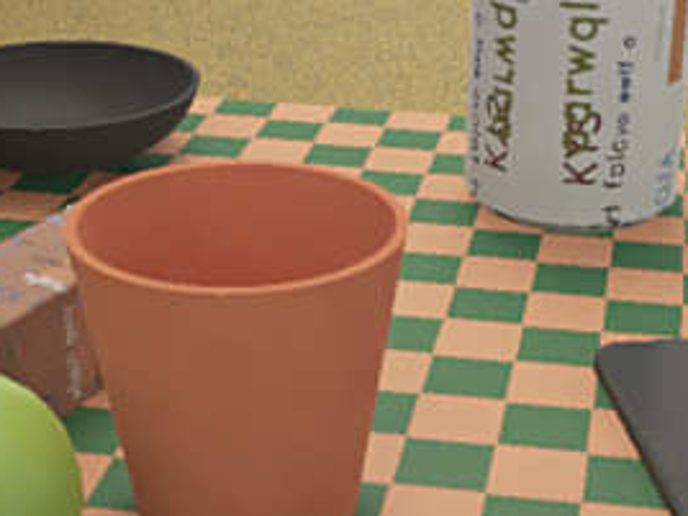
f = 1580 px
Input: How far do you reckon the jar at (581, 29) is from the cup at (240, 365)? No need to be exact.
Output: 25cm.
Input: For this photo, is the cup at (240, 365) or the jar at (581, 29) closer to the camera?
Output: The cup.
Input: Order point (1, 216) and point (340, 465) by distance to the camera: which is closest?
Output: Point (340, 465).
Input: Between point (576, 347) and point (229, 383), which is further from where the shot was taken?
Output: Point (576, 347).
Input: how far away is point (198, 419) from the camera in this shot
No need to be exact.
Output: 39cm.
